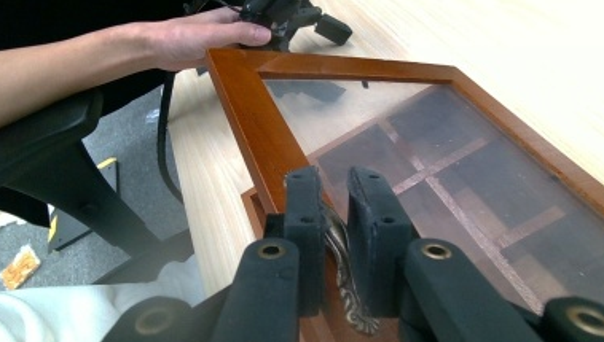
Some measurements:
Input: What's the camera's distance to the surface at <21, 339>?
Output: About 34.3 cm
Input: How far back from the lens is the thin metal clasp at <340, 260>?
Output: About 11.0 cm
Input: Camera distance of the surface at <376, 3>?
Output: About 44.7 cm
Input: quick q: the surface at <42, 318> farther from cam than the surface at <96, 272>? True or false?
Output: False
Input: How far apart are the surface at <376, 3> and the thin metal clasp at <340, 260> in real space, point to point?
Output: About 42.5 cm
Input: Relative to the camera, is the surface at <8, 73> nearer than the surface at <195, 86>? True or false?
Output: True
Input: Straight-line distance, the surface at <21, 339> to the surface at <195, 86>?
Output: About 34.8 cm
